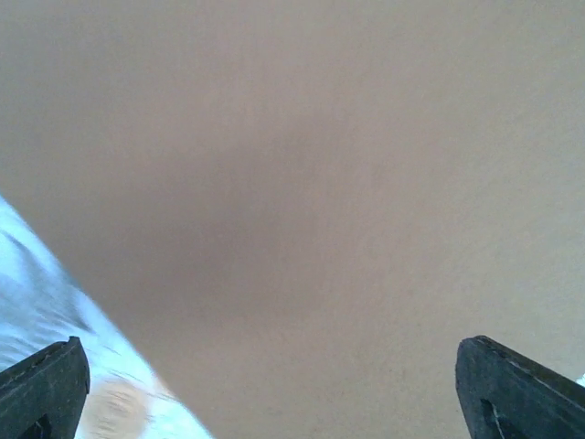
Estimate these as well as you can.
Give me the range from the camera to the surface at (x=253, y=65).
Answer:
0.266 m
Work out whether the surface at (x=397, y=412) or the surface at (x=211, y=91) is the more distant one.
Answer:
the surface at (x=211, y=91)
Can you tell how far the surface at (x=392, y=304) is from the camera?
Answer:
0.230 m
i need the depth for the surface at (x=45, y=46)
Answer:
0.253 m
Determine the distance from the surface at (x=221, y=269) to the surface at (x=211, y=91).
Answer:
0.117 m
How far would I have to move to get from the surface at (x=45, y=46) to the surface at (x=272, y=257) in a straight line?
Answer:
0.210 m
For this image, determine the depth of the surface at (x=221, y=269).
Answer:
0.225 m
